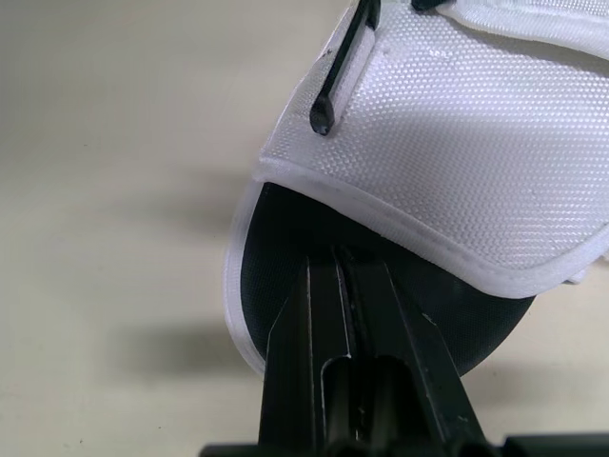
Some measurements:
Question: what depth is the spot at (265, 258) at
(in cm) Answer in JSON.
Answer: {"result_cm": 10.3}

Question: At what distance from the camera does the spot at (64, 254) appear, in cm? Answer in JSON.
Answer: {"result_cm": 9.9}

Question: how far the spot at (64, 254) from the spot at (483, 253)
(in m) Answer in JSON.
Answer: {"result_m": 0.108}

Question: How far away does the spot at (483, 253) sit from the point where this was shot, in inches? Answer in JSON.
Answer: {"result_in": 3.5}

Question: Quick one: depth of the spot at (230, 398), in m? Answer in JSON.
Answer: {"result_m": 0.100}

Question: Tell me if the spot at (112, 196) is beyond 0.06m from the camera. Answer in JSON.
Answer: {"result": true}

